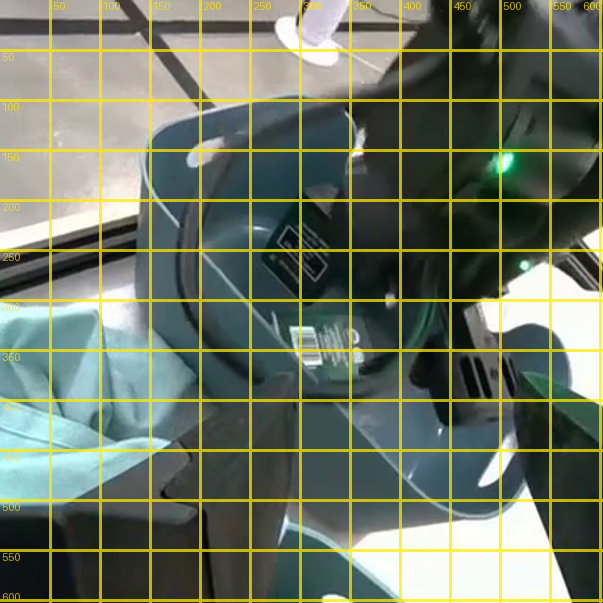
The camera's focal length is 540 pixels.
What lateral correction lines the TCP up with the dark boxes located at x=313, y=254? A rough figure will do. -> About 5cm left.
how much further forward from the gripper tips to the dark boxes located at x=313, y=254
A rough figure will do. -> About 30cm, forward only.
